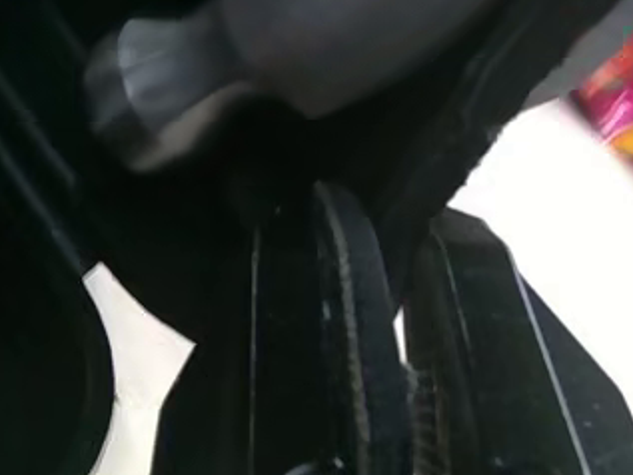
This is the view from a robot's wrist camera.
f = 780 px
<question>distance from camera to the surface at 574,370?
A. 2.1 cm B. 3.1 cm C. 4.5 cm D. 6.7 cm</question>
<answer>D</answer>
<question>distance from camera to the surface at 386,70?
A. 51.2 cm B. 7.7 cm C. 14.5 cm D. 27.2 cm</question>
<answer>B</answer>
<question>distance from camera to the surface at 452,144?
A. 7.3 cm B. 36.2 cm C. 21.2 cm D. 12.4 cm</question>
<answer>A</answer>
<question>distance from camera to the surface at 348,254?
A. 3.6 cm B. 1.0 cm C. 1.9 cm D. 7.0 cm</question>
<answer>D</answer>
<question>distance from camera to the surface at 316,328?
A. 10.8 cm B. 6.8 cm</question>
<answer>B</answer>
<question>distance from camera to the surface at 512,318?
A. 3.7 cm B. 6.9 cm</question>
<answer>B</answer>
